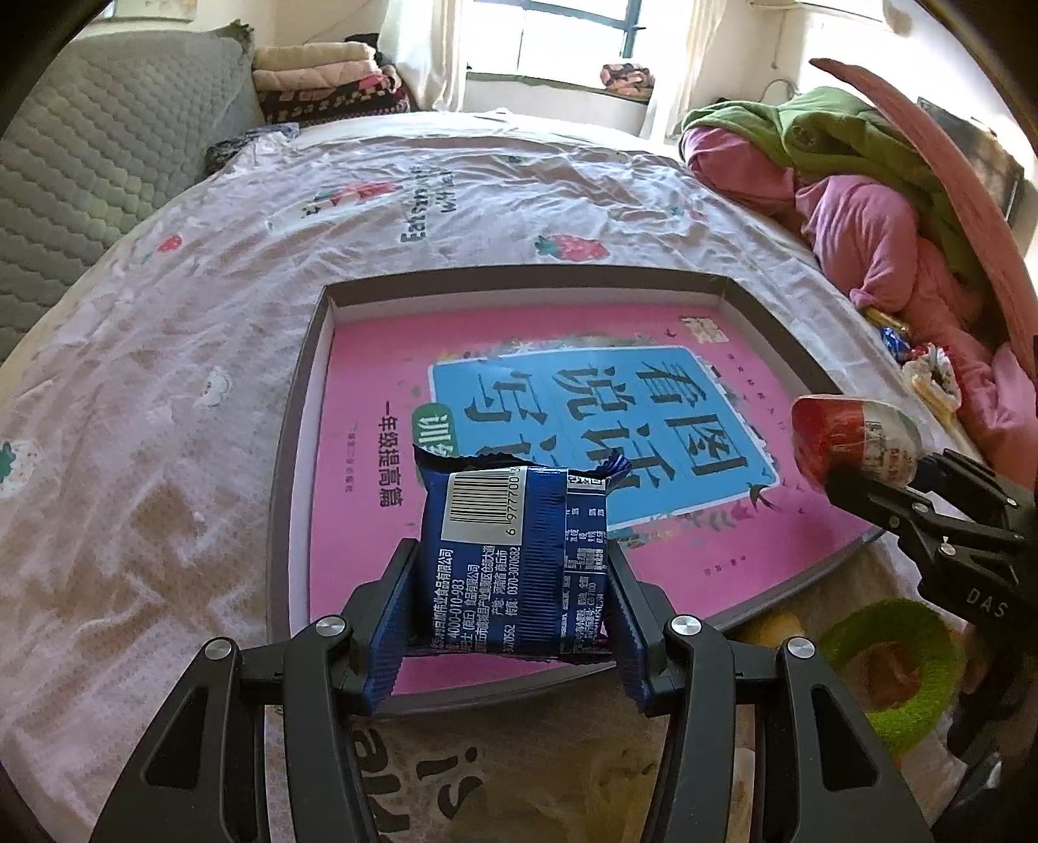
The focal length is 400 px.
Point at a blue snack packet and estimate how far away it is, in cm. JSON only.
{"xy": [513, 578], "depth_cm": 9.6}
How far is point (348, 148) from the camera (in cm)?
53.7
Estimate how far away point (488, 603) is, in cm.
9.3
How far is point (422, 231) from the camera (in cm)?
32.4
